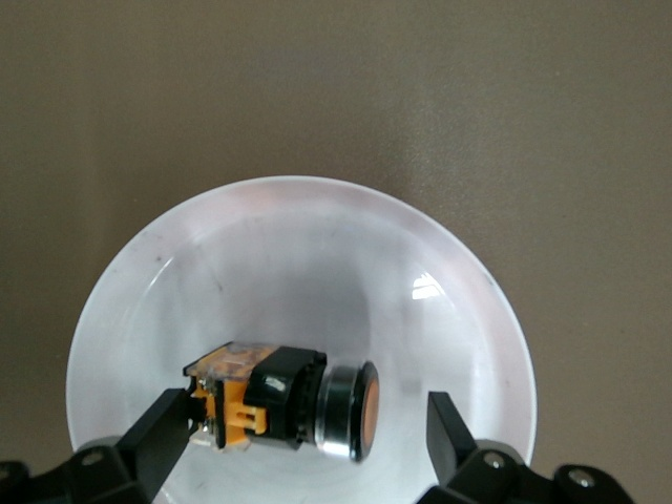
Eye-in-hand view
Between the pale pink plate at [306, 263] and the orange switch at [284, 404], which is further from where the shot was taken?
Probably the pale pink plate.
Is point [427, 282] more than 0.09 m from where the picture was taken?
yep
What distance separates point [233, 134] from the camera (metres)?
0.168 m or so.
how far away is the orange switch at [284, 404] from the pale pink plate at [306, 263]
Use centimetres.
Around 5.8 cm.
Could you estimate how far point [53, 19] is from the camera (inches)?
6.5 in.
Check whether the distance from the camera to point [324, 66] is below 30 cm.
yep
